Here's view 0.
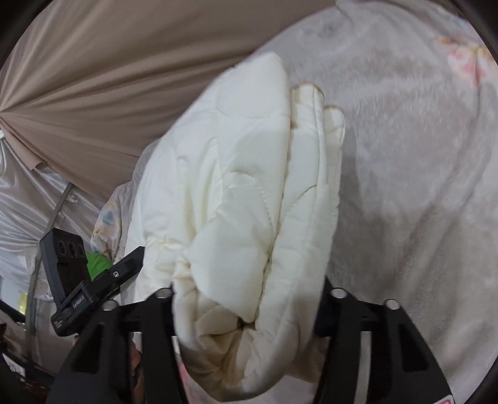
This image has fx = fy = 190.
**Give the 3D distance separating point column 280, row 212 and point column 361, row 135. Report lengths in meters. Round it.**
roughly 0.14 m

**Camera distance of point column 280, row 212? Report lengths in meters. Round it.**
roughly 0.08 m

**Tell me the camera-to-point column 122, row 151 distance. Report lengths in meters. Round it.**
roughly 0.66 m

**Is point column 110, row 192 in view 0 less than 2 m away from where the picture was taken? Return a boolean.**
true

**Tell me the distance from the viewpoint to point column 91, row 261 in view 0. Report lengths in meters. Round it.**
roughly 0.59 m

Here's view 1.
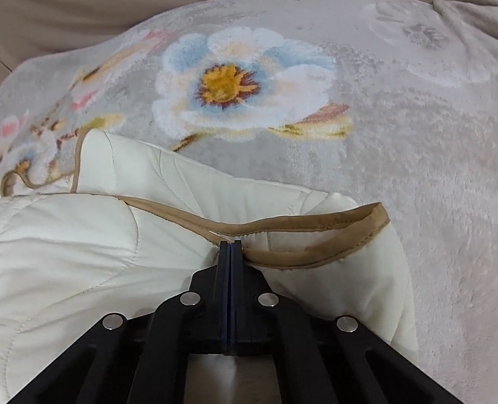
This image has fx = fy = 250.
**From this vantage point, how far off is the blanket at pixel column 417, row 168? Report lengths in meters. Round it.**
roughly 0.14 m

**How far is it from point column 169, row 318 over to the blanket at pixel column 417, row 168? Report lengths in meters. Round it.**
roughly 0.16 m

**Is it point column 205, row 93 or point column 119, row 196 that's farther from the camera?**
point column 205, row 93

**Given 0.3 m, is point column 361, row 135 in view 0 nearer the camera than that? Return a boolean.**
true

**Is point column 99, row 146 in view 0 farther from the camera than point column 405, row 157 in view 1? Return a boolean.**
true

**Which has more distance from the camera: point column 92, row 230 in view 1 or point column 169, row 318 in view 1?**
point column 92, row 230 in view 1

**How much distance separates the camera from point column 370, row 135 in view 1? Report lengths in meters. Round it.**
roughly 0.16 m

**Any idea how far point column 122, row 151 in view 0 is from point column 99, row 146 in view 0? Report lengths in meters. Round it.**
roughly 0.11 m

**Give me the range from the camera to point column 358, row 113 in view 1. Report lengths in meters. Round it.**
roughly 0.17 m

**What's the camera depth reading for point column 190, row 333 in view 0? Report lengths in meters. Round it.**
roughly 0.06 m

